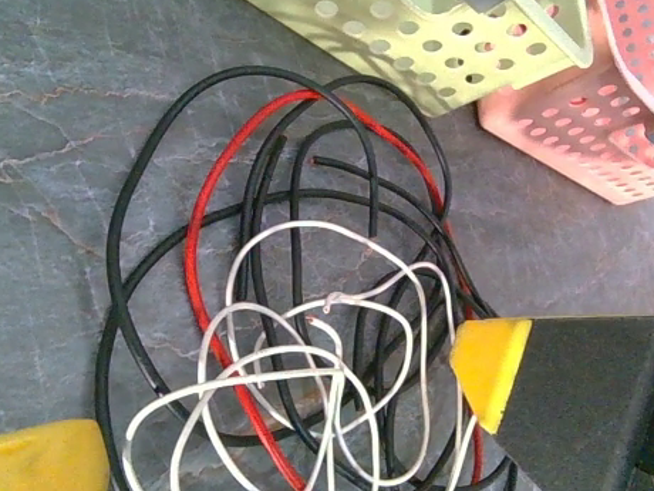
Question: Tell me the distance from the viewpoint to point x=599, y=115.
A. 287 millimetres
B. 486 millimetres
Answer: A

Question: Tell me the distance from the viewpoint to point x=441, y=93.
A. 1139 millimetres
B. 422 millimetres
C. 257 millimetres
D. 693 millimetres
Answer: C

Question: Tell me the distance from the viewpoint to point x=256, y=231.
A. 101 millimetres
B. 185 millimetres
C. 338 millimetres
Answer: B

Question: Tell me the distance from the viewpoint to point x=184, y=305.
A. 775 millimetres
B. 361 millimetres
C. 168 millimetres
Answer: C

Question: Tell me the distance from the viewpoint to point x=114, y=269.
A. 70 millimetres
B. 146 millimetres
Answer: B

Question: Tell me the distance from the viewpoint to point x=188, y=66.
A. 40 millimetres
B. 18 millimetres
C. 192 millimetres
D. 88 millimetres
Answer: C

